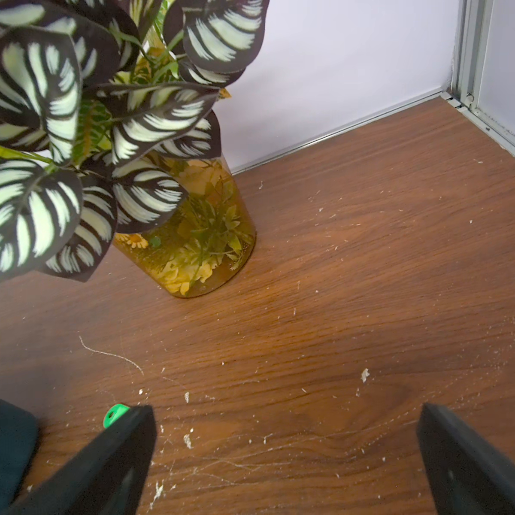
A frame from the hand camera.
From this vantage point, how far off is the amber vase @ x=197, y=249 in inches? The amber vase lies at roughly 12.6 inches from the camera.
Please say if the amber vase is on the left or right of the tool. Horizontally, the amber vase is offset from the gripper to the left.
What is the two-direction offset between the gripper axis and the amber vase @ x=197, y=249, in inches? To center the amber vase @ x=197, y=249 on the tool axis, the gripper moves 3.5 inches left and 1.8 inches down.
